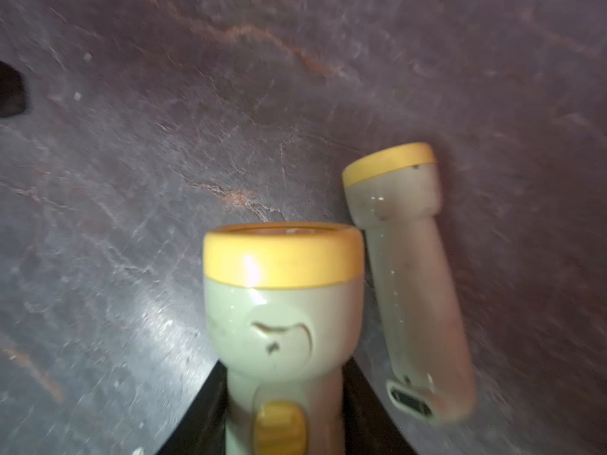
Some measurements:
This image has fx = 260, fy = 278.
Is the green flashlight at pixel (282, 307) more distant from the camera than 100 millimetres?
no
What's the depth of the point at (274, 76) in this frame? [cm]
17.2 centimetres
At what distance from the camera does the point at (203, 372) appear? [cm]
15.6 centimetres
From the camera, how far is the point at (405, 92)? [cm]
17.0 centimetres
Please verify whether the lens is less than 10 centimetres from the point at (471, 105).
no
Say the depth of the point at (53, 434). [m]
0.153 metres
